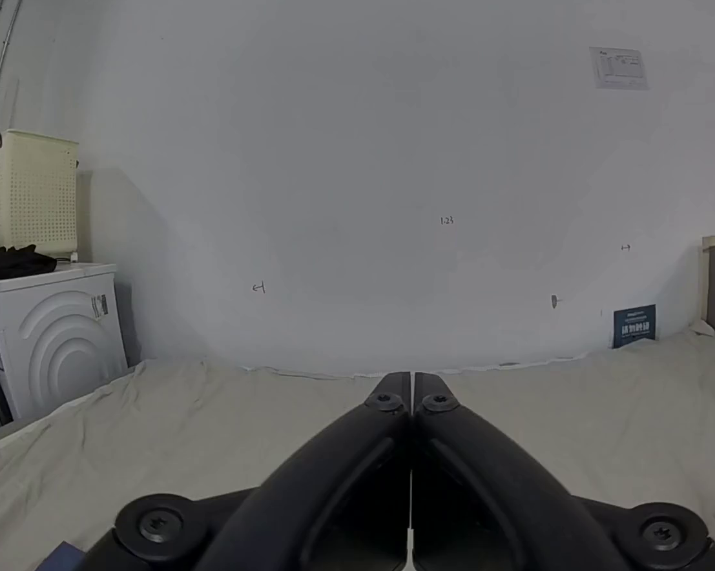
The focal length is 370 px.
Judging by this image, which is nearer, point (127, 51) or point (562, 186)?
point (562, 186)

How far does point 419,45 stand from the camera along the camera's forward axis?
1008 mm

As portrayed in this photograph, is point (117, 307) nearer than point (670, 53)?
No

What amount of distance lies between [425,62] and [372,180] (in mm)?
430

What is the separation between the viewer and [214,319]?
1.311 metres

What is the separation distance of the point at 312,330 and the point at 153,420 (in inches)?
23.23

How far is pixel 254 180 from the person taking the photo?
119.4 cm

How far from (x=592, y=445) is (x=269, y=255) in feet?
3.490

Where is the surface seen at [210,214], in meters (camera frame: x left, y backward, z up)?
(0.530, -1.248, 0.234)

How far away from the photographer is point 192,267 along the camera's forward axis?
129.8cm

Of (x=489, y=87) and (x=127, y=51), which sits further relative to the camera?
(x=127, y=51)

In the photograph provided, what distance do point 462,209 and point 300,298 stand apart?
60.2 cm

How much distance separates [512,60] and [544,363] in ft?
3.277

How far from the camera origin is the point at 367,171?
3.659 feet

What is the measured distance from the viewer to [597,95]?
0.922m

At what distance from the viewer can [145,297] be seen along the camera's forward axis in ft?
4.506

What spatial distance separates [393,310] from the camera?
1172 mm

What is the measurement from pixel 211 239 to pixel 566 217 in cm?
121.0

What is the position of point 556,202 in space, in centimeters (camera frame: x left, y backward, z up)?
(-62.4, -101.9, 24.6)

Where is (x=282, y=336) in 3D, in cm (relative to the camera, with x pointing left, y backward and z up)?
(25.8, -126.2, -17.9)

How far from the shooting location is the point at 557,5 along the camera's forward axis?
0.881 m
